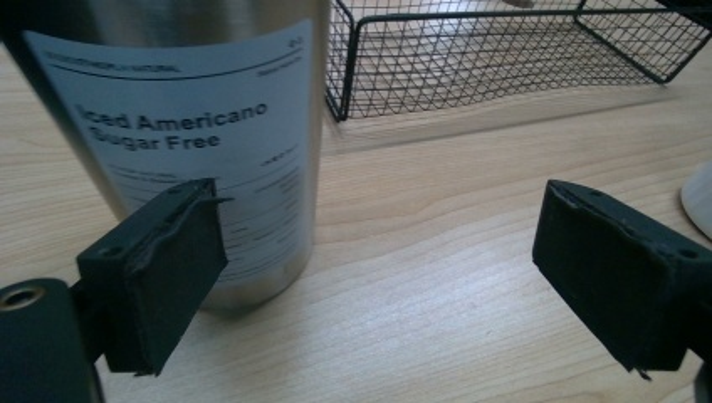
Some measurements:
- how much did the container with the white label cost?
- i can't tell its price from the photo.
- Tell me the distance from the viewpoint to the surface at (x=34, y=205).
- about 0.203 meters
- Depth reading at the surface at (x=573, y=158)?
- about 0.288 meters
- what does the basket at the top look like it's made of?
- black metal wire
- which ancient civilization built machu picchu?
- the inca
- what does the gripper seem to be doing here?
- maybe reaching toward items on a table
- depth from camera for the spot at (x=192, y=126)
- about 0.090 meters
